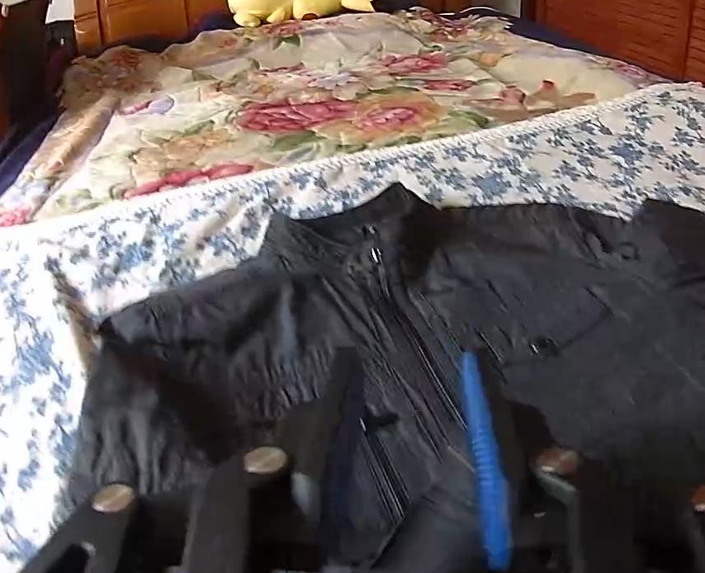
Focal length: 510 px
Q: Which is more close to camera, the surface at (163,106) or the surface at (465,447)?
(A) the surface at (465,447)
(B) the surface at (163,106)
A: (A) the surface at (465,447)
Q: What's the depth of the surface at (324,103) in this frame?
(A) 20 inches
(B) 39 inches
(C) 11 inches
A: (B) 39 inches
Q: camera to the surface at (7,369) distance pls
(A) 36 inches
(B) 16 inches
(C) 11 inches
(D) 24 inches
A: (B) 16 inches
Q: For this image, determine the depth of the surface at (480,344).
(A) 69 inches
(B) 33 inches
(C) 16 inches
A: (C) 16 inches
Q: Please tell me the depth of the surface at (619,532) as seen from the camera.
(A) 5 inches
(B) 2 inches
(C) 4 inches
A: (B) 2 inches
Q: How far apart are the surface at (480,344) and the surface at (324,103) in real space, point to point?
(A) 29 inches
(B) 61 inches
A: (A) 29 inches
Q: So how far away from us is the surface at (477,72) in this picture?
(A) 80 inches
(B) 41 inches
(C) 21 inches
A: (B) 41 inches
